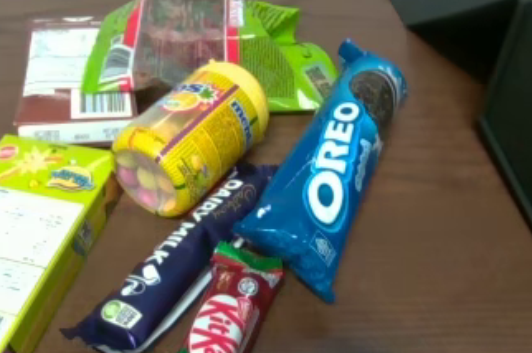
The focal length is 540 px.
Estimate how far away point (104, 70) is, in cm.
35.9
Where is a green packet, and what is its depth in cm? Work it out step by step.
Location: (175, 30)
Endpoints: (96, 38), (330, 61)
Size in the image = √((330 - 96)² + (61 - 38)²) = 235 px
Physical size ≈ 16.9 cm
Depth = focal length × physical size / size in the image = 540 × 16.9 / 235 = 38.8 cm
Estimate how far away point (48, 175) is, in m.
0.305
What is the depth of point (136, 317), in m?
0.239
